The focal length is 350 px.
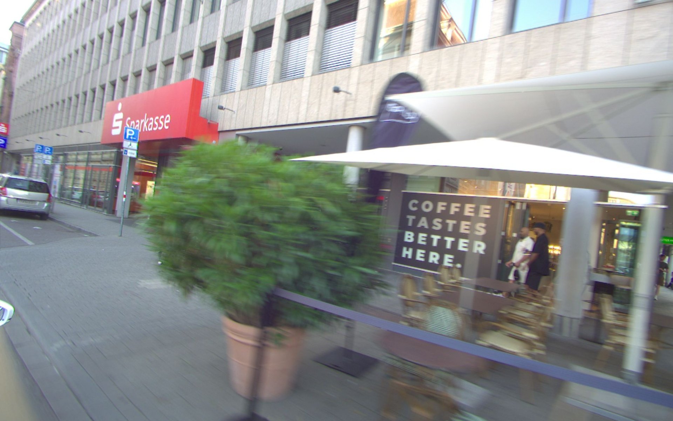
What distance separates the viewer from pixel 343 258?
9.92 ft

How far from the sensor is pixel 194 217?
2.17 metres

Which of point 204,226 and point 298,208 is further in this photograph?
point 298,208

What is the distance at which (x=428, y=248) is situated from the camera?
10714 mm

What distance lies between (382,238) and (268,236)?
2.74 ft

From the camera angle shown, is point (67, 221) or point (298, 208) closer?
point (298, 208)

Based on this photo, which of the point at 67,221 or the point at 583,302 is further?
the point at 67,221

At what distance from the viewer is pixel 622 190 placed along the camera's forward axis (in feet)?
34.1

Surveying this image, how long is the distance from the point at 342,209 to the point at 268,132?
9.17m

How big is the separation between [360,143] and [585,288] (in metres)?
5.69

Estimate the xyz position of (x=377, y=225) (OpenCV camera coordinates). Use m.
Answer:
(0.31, 0.04, 2.70)

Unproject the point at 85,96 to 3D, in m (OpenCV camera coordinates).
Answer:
(-17.48, -8.22, 23.89)

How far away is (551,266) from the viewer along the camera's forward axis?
6891 mm

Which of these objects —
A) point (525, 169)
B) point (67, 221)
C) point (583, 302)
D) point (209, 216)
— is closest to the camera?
point (525, 169)

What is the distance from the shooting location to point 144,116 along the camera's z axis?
13.9 meters

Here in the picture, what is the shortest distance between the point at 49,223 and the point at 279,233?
52.5 feet

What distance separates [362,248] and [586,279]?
5102mm

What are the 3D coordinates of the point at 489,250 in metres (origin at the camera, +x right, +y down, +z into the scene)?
(4.21, 0.82, 9.63)

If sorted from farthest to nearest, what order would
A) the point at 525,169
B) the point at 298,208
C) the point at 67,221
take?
the point at 67,221 > the point at 298,208 > the point at 525,169

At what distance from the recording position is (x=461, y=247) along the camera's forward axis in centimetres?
1012

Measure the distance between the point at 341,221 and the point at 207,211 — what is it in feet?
3.19

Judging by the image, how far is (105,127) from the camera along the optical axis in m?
16.7

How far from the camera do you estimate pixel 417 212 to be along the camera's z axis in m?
11.1
